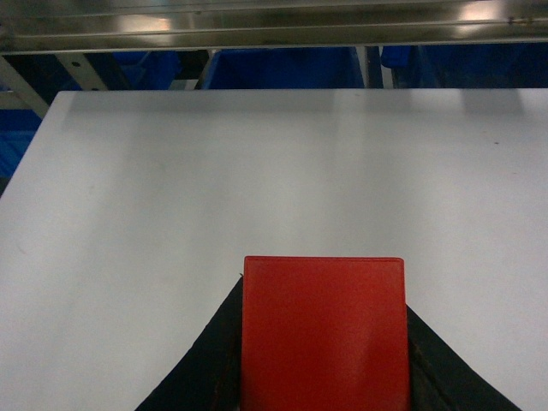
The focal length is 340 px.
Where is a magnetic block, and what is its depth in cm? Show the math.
Pixel: (323, 330)
Edges: (241, 333), (407, 333)
Size in pixels = 407 - 241 = 166 px
Real size ≈ 3.4 cm
Distance = focal length · real size / size in pixels = 340 · 3.4 / 166 = 7.0 cm
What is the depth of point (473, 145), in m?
0.334
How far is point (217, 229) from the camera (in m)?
0.313
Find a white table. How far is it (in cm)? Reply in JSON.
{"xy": [171, 215], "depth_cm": 32.4}
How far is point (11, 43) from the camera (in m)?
0.337
